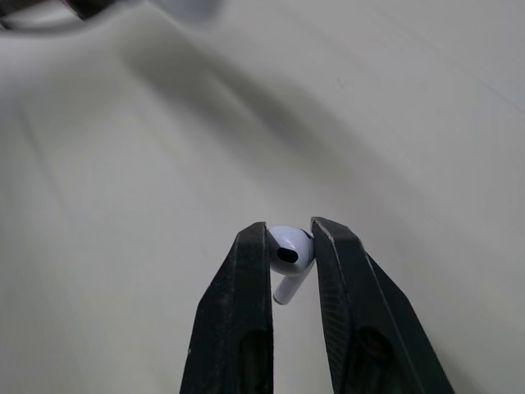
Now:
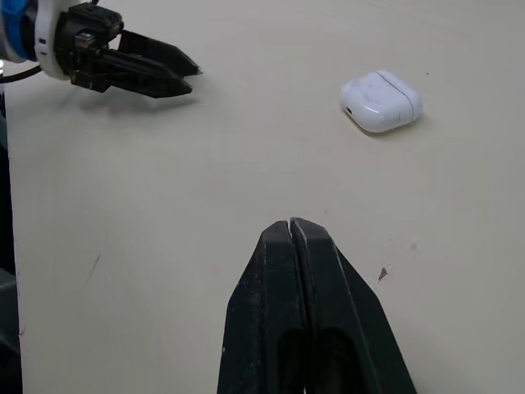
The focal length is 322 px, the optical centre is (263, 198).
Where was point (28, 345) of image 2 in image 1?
out of view
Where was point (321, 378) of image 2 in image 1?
on the gripper
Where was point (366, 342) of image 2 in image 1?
on the gripper
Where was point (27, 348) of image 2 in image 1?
out of view
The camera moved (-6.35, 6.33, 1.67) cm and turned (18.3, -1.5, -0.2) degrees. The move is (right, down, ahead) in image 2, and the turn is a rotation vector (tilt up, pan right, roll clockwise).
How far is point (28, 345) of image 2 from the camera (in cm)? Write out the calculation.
Match in image 1: out of view, so can't triangulate
Depth ≈ 16.6 cm
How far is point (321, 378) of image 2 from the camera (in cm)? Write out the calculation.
Match in image 1: it moves with the camera, so can't triangulate
Depth ≈ 6.4 cm
